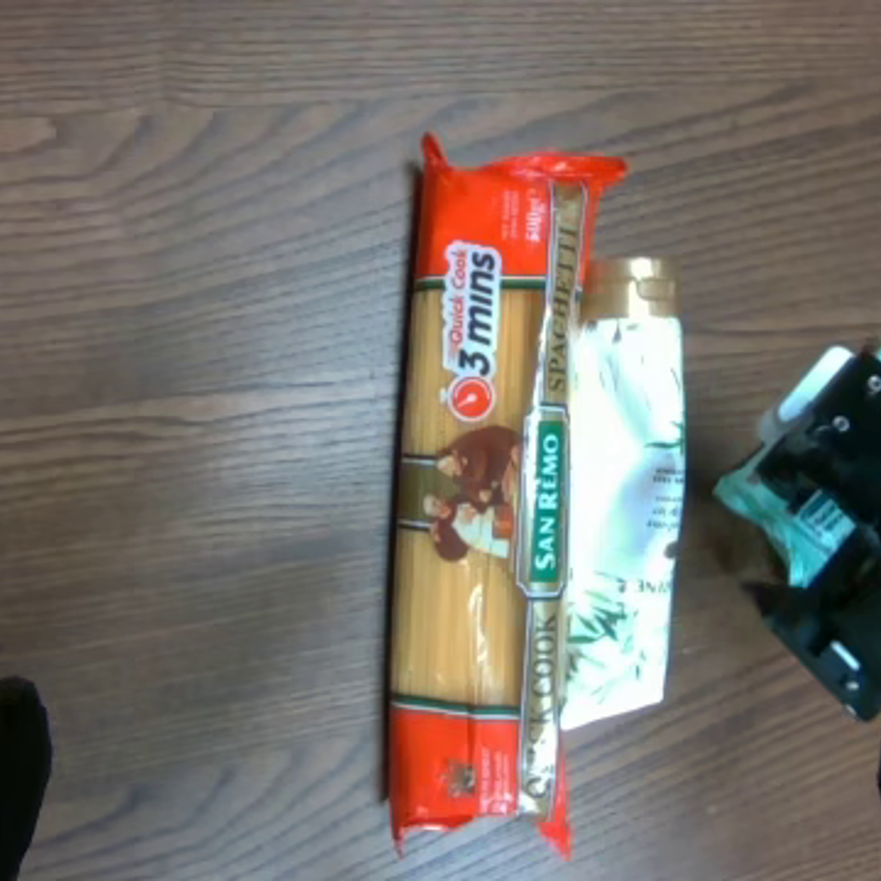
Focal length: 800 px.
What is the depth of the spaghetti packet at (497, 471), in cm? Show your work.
True span ≈ 28.3 cm
Endpoints: (470, 819), (523, 158)
Span in the image = √((523 − 470)² + (819 − 158)²) = 663 px
Depth = focal length × true span / span in the image = 800 × 28.3 / 663 = 34.1 cm
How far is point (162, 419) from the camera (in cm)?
34.1
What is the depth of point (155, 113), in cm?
34.0
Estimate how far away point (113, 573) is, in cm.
33.6
